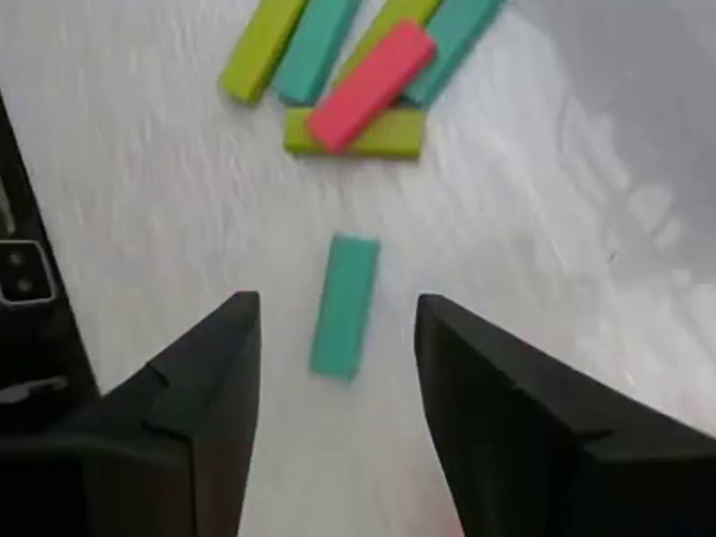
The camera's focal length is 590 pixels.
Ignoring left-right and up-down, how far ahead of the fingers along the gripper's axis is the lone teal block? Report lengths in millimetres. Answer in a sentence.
Looking down the gripper's axis, the fingertips are behind the lone teal block by 185 mm.

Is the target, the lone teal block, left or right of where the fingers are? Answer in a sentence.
The side of the gripper that the lone teal block is on is the right.

